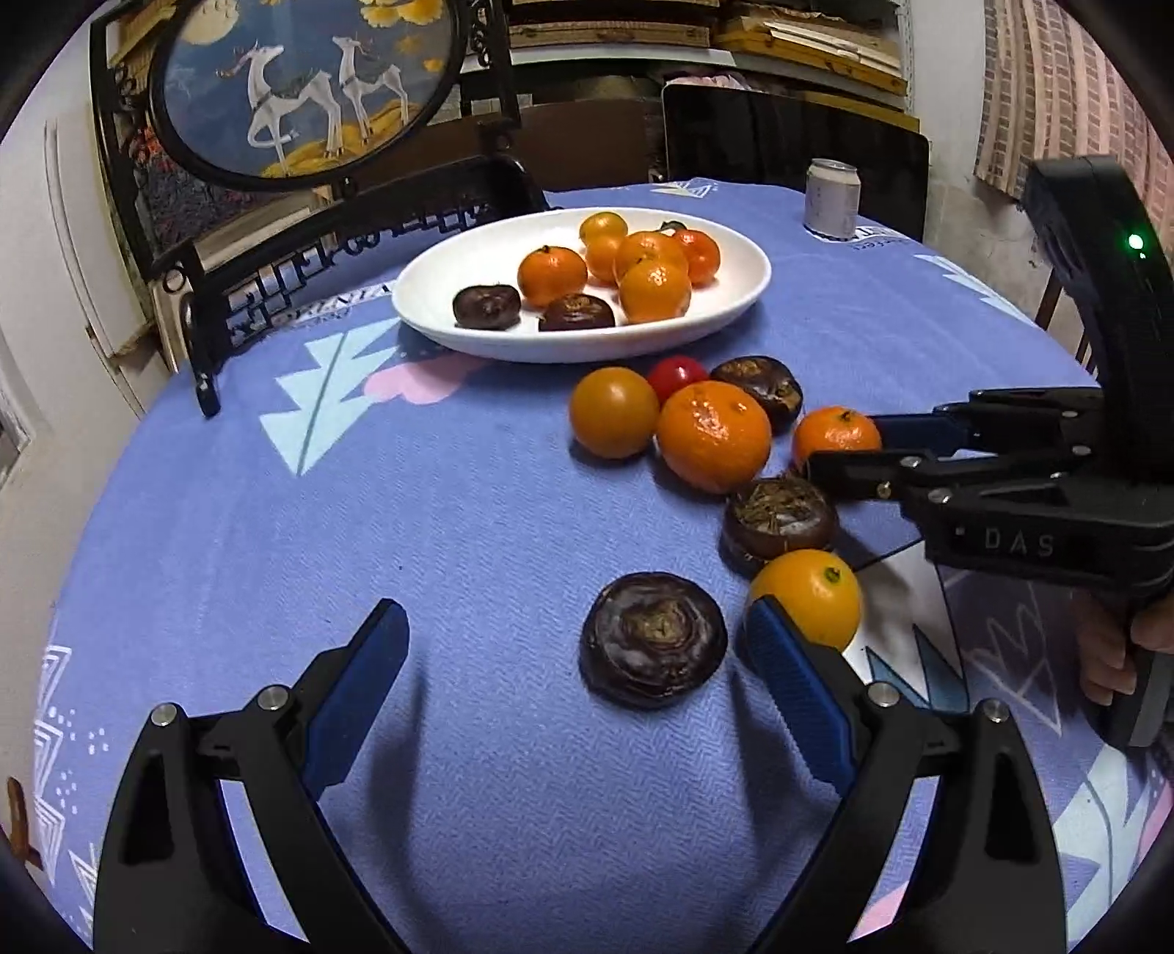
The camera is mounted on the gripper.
Is the big tangerine @ 711,432's width bigger than 90 millimetres? Answer yes or no.
=> no
I want the one farther from the camera, the lilac patterned cloth or the red tomato @ 674,372.
=> The more distant is the red tomato.
the depth at the dark chestnut @ 654,641 in mm?
=> About 113 millimetres.
